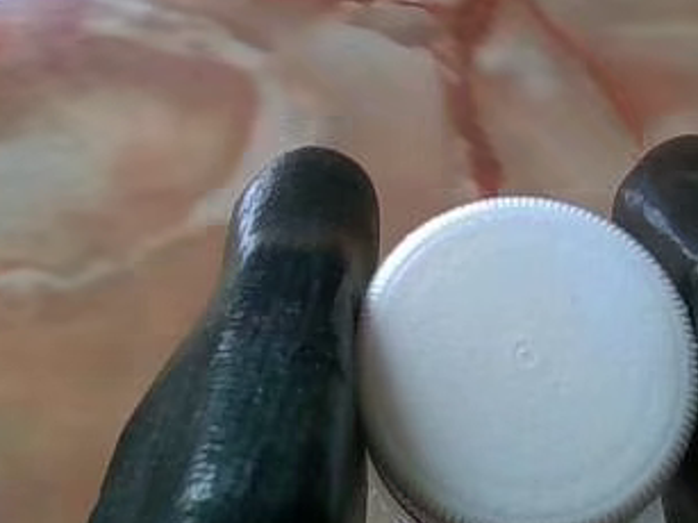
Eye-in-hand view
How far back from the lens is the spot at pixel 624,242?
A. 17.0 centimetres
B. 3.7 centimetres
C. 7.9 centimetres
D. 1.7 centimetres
C
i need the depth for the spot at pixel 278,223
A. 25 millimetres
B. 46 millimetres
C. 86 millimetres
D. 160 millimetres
C
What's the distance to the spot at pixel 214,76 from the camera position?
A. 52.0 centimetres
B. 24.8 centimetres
B
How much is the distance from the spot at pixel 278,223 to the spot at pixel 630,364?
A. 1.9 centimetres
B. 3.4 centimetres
B
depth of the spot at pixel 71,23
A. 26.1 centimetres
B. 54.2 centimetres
A
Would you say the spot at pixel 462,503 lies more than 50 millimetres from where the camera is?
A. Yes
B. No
A
